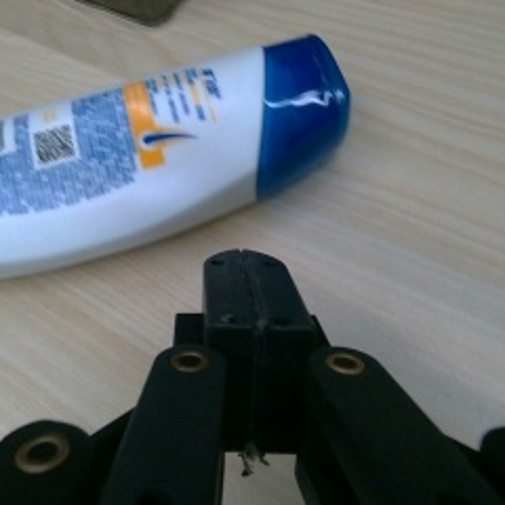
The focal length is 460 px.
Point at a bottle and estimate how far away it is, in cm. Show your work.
Position in the image: (30, 194)
Endpoints: (84, 98), (125, 246)
Apparent span = √((125 − 84)² + (246 − 98)²) = 154 px
True span ≈ 5.0 cm
Depth = focal length × true span ÷ apparent span = 460 × 5.0 ÷ 154 = 14.9 cm
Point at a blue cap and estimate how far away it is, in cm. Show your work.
Position in the image: (306, 87)
Endpoints: (301, 175), (308, 37)
Apparent span = √((308 − 301)² + (175 − 37)²) = 138 px
True span ≈ 4.6 cm
Depth = focal length × true span ÷ apparent span = 460 × 4.6 ÷ 138 = 15.3 cm
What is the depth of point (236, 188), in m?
0.149
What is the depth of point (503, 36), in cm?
18.8
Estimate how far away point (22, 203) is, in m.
0.143
